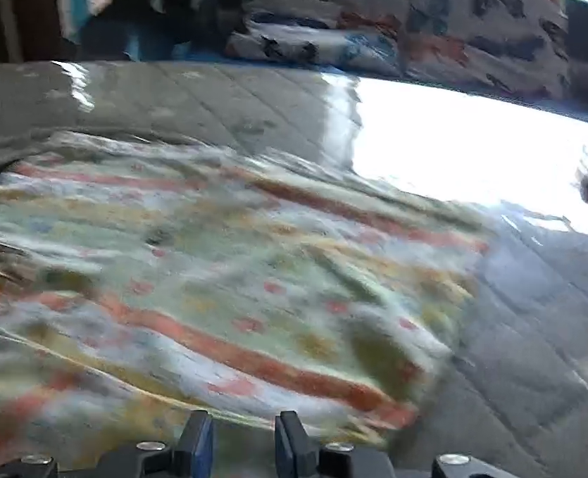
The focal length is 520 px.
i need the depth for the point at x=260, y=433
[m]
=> 0.169 m or so.
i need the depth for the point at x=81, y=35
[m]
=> 1.399 m or so.
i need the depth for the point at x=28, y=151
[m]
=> 0.391 m or so.
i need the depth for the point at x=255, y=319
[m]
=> 0.231 m or so.
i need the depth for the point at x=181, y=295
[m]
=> 0.244 m or so.
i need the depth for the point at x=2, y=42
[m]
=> 2.416 m or so.
